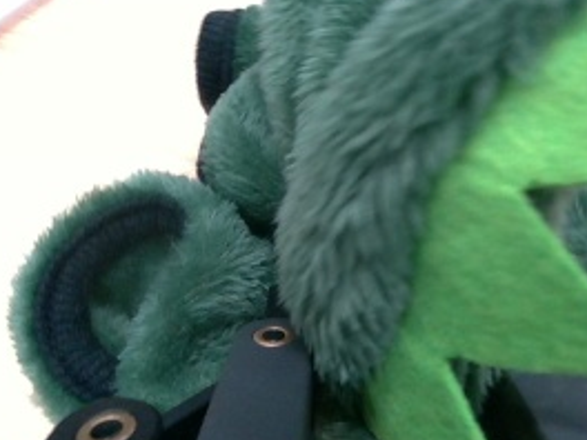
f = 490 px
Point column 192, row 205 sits 9.4 cm from the camera.
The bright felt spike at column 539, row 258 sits 4.8 cm from the camera.
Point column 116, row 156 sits 20.0 cm from the camera.
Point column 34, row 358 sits 9.5 cm from the camera.
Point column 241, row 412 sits 5.9 cm from the camera.
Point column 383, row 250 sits 5.8 cm from the camera.
